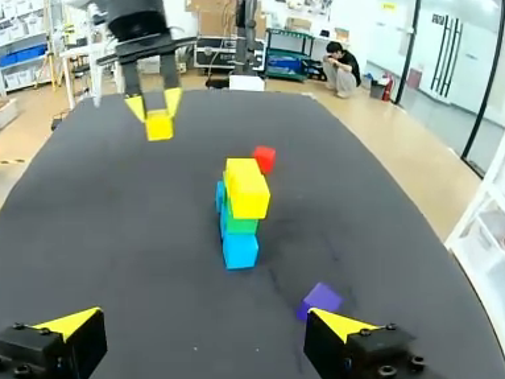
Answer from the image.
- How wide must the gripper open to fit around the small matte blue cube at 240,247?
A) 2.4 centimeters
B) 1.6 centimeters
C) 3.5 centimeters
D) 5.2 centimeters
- C
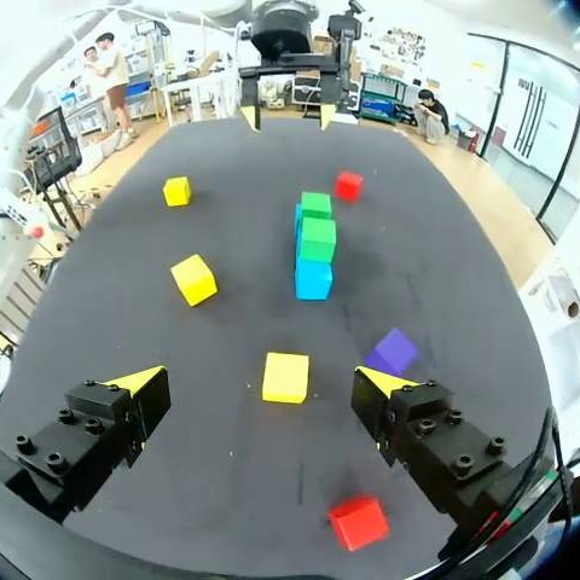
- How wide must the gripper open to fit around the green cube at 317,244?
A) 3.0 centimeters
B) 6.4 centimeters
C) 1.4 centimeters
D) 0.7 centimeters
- A
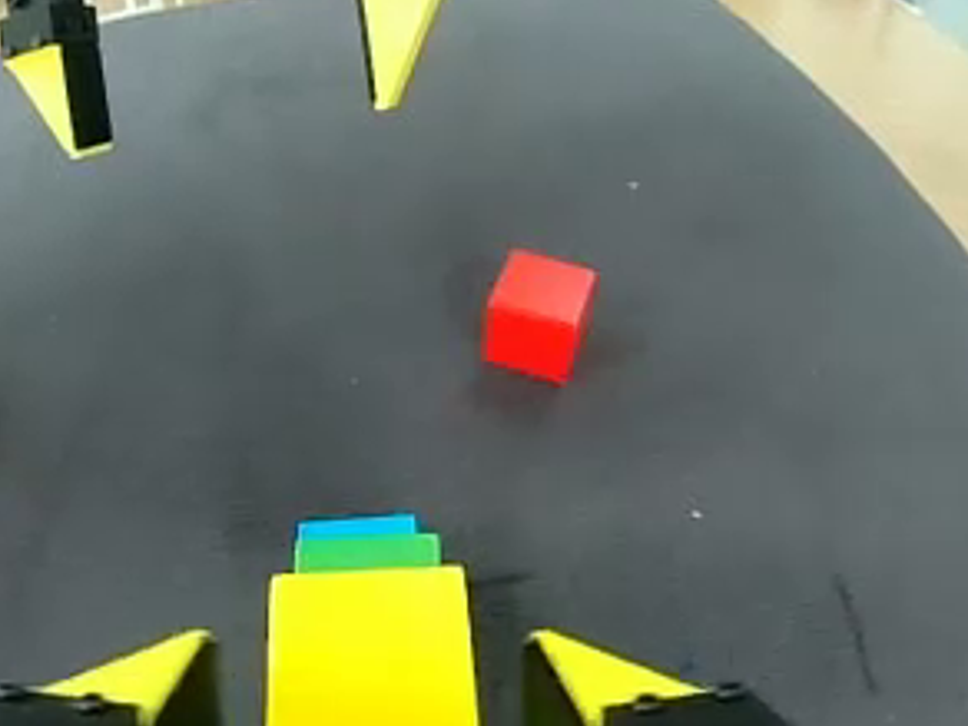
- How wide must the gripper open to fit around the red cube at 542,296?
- 3.1 centimeters.
